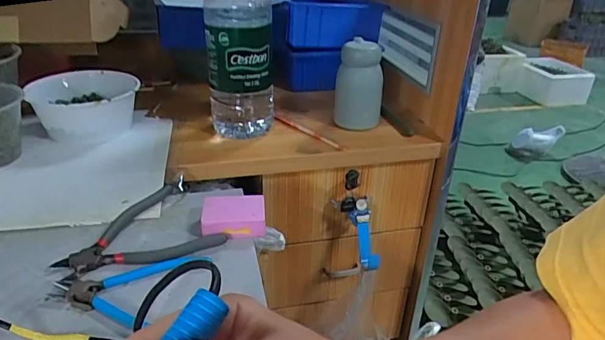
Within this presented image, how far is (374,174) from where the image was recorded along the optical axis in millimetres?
783

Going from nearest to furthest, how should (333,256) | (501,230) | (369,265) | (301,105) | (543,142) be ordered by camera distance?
(369,265) → (333,256) → (301,105) → (501,230) → (543,142)

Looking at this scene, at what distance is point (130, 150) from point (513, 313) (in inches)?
23.77

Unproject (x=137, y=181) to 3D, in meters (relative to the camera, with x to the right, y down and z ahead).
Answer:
(-0.231, 0.017, 0.638)

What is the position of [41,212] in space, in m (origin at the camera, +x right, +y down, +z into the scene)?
(-0.333, 0.055, 0.581)

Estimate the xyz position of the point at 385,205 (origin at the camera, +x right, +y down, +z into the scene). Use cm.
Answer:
(15.0, 6.5, 82.5)

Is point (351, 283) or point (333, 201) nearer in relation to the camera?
point (333, 201)

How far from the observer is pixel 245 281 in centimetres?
48.8

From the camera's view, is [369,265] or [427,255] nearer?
[369,265]

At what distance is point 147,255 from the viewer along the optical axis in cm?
49.8

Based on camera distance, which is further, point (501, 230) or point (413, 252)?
point (501, 230)

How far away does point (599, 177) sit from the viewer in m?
1.97

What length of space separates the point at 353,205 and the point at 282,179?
0.13 m

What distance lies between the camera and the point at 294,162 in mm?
733

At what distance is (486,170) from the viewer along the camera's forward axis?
7.902 feet

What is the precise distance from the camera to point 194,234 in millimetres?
548

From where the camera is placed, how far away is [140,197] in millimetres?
603

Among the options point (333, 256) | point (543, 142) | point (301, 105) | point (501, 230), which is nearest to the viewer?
point (333, 256)

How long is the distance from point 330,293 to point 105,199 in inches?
18.84

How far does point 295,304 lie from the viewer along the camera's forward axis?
2.942ft

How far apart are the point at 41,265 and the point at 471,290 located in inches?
47.19

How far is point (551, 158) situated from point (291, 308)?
6.425 ft
